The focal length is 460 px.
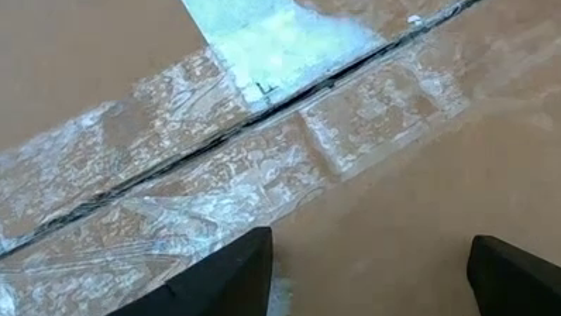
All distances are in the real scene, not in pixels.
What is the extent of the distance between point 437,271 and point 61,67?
116 millimetres

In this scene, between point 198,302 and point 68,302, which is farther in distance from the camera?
point 68,302

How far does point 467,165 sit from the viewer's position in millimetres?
111

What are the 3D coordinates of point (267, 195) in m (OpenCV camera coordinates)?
(-0.003, 0.009, 0.116)

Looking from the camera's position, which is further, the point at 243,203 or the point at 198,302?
the point at 243,203

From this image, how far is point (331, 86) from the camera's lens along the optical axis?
12.1 cm

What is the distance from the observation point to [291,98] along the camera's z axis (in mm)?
122

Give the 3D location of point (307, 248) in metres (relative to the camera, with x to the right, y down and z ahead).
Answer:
(0.007, 0.022, 0.111)

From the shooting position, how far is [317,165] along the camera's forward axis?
0.12 metres

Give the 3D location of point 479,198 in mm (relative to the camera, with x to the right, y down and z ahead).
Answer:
(50, 10, 109)

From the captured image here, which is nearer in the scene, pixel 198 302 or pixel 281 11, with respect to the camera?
pixel 198 302

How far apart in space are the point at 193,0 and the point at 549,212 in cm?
11.1

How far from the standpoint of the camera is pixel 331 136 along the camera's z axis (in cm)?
11.8

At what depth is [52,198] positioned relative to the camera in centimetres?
12.3

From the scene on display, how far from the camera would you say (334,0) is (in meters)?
0.13

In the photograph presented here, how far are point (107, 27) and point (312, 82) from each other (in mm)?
64

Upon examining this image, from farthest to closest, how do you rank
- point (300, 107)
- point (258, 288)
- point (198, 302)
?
point (300, 107), point (258, 288), point (198, 302)

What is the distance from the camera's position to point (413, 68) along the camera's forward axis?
0.393 ft

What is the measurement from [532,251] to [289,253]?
59 mm

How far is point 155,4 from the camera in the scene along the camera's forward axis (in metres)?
0.14

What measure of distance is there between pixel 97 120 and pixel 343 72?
6.6 cm

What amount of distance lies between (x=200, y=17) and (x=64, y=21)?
0.135 feet

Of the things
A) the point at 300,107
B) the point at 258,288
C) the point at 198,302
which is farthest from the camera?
the point at 300,107
